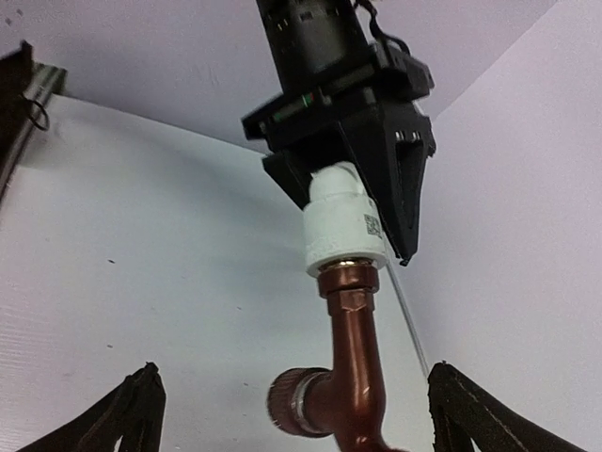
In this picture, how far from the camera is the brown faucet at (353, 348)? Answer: 120 mm
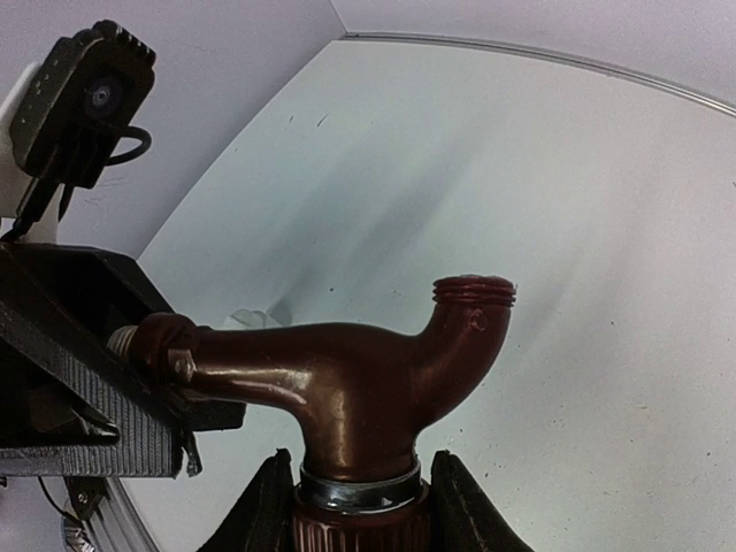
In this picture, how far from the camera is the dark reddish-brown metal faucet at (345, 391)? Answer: 81 mm
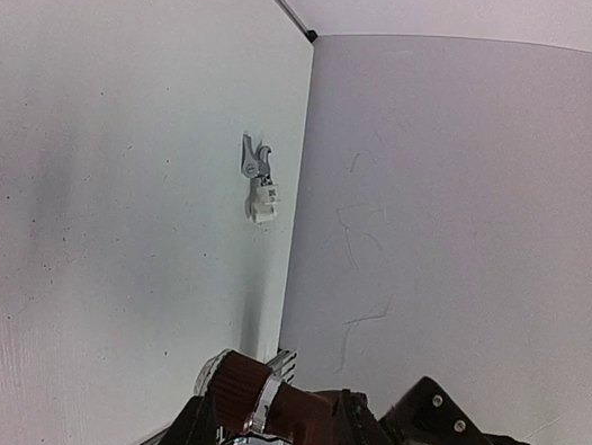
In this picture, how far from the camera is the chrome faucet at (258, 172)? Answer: 606 mm
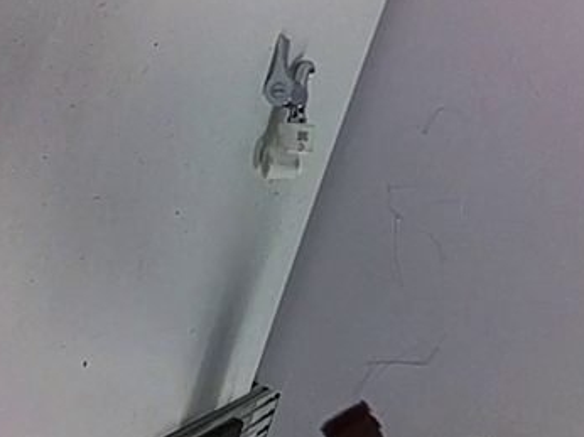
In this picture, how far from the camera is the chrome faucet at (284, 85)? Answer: 551 mm
